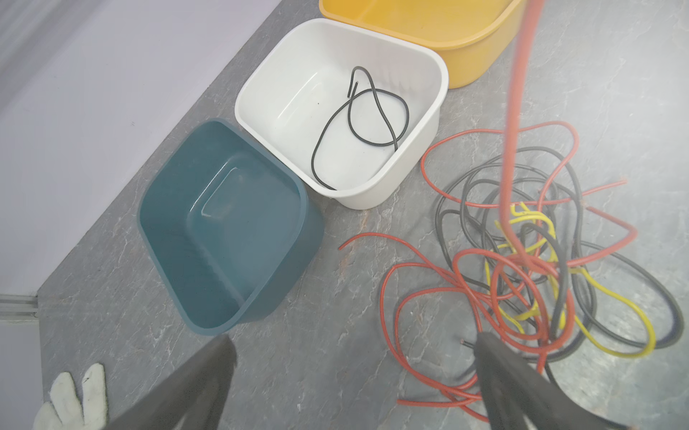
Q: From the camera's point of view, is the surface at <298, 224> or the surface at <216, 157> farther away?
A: the surface at <216, 157>
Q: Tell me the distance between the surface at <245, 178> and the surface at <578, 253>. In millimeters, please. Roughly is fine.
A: 370 mm
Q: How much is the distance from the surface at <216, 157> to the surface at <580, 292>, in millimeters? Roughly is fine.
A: 431 mm
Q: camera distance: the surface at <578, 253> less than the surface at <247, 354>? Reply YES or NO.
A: YES
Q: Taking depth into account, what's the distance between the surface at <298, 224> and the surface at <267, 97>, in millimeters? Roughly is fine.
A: 216 mm
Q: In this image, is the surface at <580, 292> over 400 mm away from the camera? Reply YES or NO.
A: NO
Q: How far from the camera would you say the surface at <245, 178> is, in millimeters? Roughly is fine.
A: 350 mm
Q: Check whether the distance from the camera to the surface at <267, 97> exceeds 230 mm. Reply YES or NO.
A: YES
